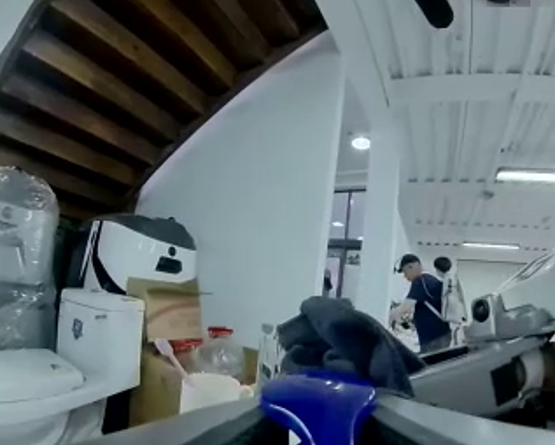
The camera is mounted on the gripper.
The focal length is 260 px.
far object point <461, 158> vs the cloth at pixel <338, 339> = point <461, 158>
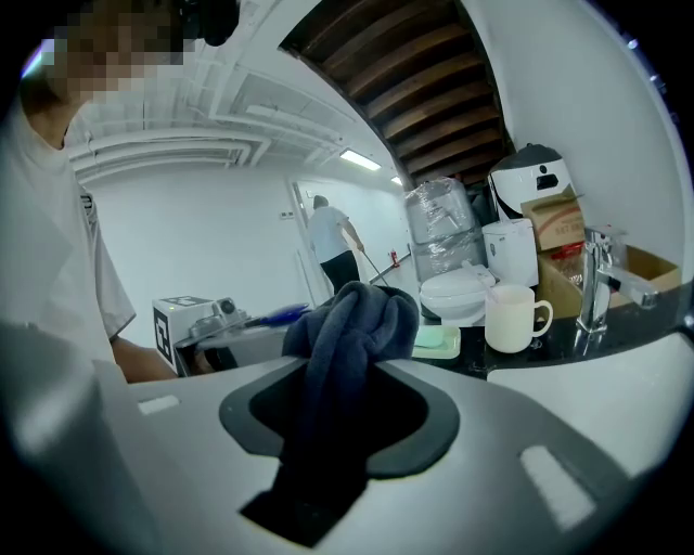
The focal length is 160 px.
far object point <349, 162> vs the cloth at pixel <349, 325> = point <349, 162>
